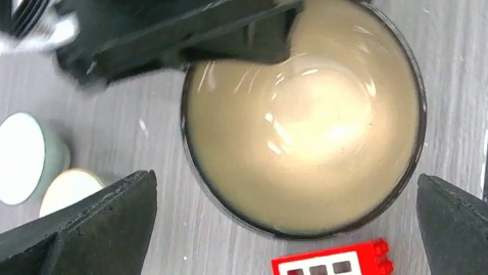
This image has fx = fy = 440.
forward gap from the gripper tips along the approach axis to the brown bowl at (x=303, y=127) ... 0.084 metres
